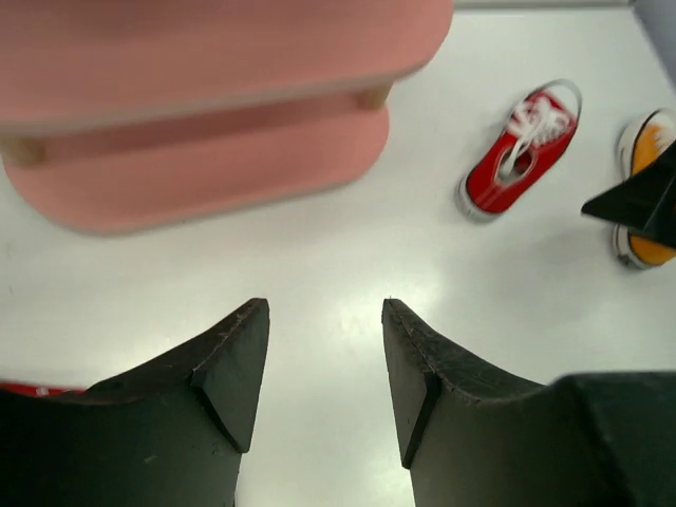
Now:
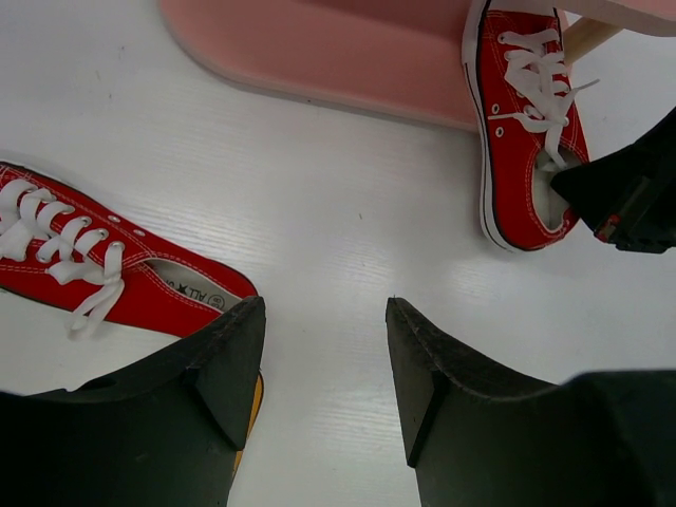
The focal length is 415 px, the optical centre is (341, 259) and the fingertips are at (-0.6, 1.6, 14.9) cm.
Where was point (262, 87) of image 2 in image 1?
[138, 229]
